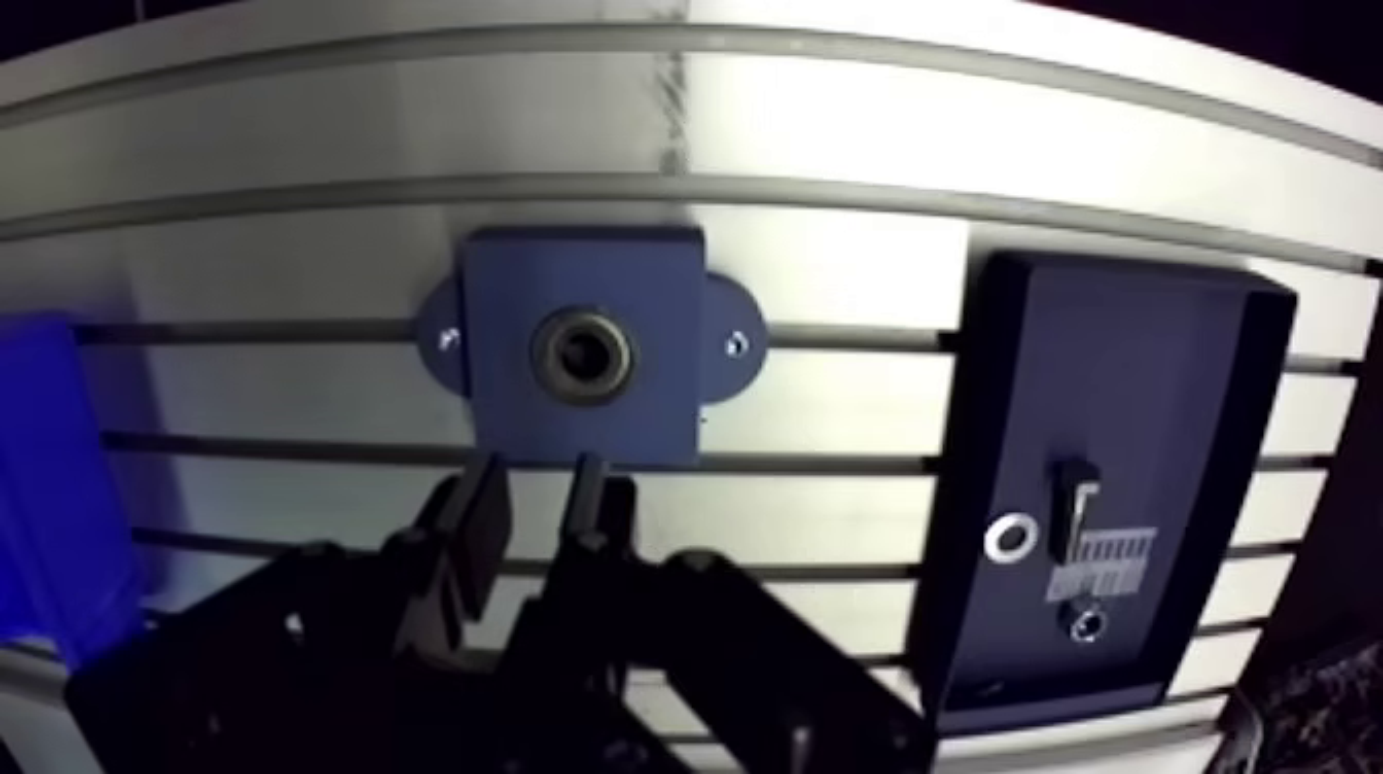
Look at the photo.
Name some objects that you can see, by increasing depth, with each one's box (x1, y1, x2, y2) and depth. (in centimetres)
blue square mounting block: [459, 228, 706, 465], 23.7 cm
metal bushing: [531, 309, 636, 406], 24.8 cm
blue plastic bin: [0, 315, 142, 669], 25.5 cm
silver washer: [984, 513, 1039, 564], 29.3 cm
metal bushing: [1060, 597, 1109, 644], 30.5 cm

